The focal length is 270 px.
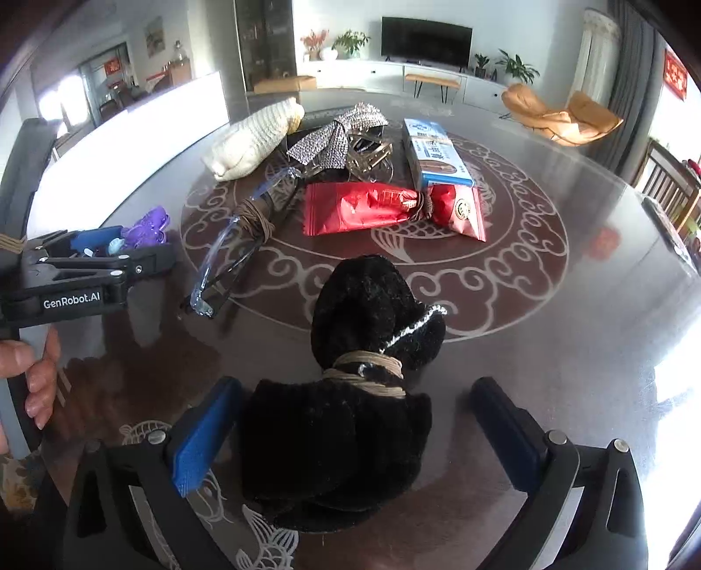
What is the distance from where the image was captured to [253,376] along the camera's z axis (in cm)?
11.2

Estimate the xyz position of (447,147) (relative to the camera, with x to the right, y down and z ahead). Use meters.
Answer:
(0.081, -0.136, 0.199)

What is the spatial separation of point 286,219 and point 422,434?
6.00 inches

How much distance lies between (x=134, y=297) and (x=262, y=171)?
15.5 centimetres

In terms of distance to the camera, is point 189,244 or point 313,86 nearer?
point 189,244

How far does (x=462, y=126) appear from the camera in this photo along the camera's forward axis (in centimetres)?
30.5

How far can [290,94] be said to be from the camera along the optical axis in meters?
0.440

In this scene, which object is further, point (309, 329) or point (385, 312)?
point (309, 329)

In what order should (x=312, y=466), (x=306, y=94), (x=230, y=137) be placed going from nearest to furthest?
1. (x=312, y=466)
2. (x=230, y=137)
3. (x=306, y=94)

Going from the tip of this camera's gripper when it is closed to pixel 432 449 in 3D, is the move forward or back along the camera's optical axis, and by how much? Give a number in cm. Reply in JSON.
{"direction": "back", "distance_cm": 3.5}

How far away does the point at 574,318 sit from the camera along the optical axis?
4.99 inches

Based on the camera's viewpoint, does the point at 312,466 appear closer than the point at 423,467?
Yes

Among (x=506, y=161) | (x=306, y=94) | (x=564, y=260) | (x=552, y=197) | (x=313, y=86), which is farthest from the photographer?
(x=313, y=86)

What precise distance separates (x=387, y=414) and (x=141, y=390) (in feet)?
0.414

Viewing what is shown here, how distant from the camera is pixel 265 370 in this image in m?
0.114

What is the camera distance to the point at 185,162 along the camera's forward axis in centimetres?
25.6

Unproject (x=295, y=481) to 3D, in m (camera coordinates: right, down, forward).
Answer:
(-0.017, 0.052, 0.064)

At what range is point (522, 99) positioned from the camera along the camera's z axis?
46.22 inches

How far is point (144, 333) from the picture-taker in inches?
4.85

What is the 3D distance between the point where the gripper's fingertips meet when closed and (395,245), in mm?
79

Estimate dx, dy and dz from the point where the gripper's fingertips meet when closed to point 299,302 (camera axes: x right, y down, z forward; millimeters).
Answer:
(-29, -36, 5)

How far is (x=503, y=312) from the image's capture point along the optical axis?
0.427ft

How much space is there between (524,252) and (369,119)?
0.145 meters

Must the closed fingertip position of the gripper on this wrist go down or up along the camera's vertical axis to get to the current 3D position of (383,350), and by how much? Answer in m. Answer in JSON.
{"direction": "up", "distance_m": 0.021}

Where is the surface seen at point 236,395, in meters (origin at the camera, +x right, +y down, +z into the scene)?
(-0.049, 0.038, 0.099)

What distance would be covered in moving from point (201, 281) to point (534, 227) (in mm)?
230

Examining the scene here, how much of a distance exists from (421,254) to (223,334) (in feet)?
0.387
